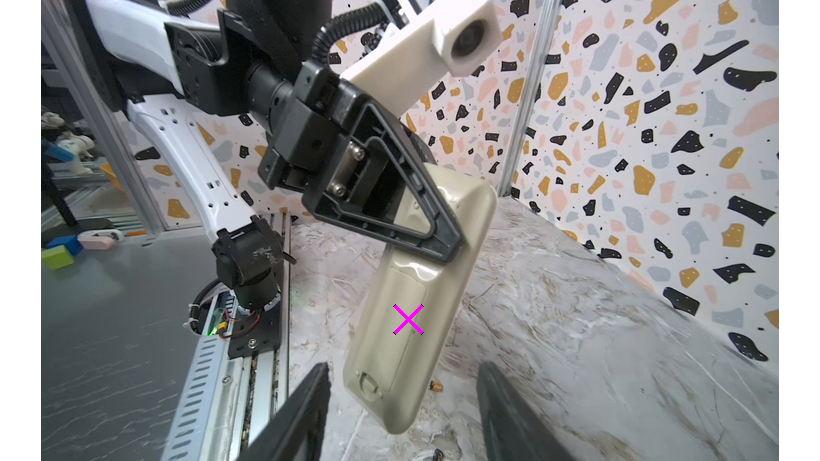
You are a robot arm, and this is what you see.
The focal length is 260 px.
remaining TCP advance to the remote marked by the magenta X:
35 mm
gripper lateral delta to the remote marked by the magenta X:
4 mm right
